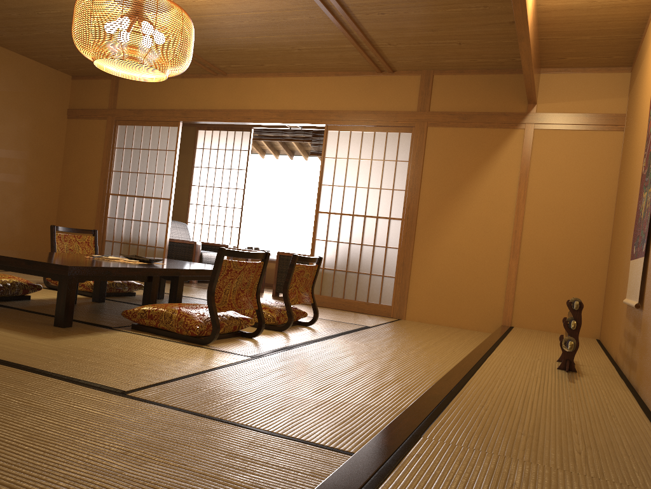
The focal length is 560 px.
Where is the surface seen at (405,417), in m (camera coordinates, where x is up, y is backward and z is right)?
(-0.51, -1.79, 0.25)

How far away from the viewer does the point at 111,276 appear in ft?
11.4

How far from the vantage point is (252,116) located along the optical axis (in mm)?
6359

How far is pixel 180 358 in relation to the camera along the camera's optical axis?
2.72 metres

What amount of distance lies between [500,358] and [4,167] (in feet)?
20.2

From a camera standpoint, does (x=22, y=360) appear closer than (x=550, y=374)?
Yes

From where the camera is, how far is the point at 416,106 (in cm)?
567

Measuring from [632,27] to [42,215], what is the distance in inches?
266

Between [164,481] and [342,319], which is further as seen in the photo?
[342,319]

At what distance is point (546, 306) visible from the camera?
5.14 metres

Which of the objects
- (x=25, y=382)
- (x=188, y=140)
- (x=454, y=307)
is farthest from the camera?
(x=188, y=140)

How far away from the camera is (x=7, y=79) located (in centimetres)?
661

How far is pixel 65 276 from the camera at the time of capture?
10.3 feet

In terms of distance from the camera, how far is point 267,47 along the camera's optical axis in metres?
5.50

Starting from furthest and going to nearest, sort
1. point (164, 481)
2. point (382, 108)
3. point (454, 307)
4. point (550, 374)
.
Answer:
point (382, 108)
point (454, 307)
point (550, 374)
point (164, 481)

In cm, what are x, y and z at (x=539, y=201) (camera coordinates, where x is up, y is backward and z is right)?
(50, -520, 197)

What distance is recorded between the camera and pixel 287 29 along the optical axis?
16.4ft

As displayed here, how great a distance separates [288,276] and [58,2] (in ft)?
11.0

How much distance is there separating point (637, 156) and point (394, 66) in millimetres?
2618

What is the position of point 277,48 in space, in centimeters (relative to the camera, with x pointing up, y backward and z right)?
(202, -549, -47)

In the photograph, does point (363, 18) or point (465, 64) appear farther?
point (465, 64)

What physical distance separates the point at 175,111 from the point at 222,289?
168 inches

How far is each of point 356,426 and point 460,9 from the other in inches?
136
